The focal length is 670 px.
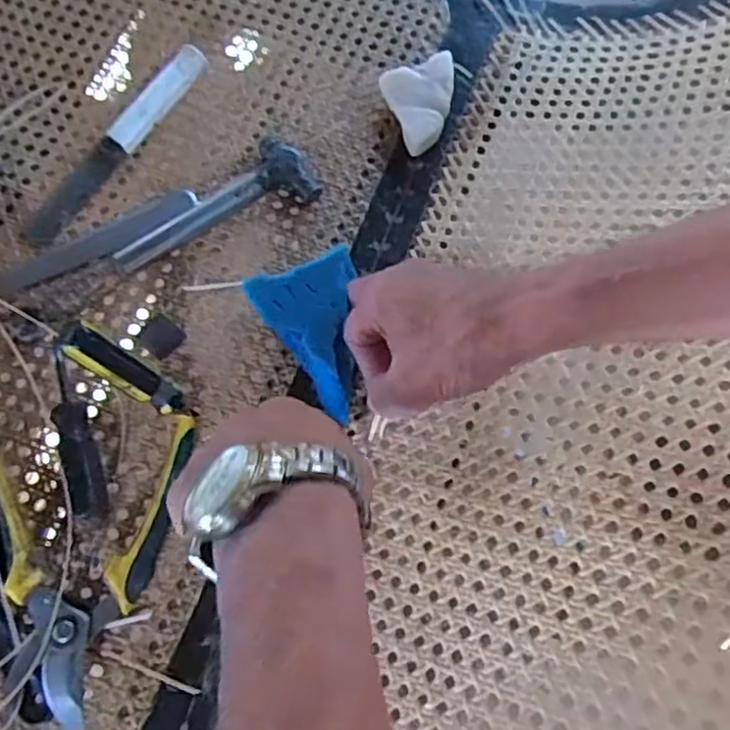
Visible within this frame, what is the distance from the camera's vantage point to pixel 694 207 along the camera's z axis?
0.422 metres

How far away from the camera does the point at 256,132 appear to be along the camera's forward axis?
0.518 metres

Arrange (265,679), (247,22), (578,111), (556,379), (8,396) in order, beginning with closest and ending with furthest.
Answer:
(265,679) < (556,379) < (8,396) < (578,111) < (247,22)

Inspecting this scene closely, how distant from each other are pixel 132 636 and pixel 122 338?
0.631 ft

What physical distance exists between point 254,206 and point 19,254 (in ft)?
0.560

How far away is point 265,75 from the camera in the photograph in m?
0.529

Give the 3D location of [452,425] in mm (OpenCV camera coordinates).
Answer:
(55, 38, 419)

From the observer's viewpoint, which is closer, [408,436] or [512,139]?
[408,436]

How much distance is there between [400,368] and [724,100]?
0.981 feet

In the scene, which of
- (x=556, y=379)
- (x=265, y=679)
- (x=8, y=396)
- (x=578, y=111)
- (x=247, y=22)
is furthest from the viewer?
(x=247, y=22)

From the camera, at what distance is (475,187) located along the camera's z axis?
0.498m

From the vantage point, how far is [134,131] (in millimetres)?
493

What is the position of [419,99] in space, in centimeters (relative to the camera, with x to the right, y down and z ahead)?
(4.1, -20.0, 50.9)

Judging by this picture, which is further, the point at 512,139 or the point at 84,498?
the point at 512,139

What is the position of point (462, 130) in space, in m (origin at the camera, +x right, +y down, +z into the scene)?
(0.076, -0.182, 0.524)

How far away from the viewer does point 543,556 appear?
1.197ft

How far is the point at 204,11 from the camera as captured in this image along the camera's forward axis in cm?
54.8

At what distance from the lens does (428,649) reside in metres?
0.369

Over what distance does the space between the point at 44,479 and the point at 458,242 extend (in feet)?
1.052

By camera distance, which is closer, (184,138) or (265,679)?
(265,679)

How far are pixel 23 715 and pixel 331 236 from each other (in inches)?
14.16

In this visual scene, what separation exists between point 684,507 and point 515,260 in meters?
0.192

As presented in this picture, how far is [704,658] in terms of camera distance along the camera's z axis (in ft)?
1.025
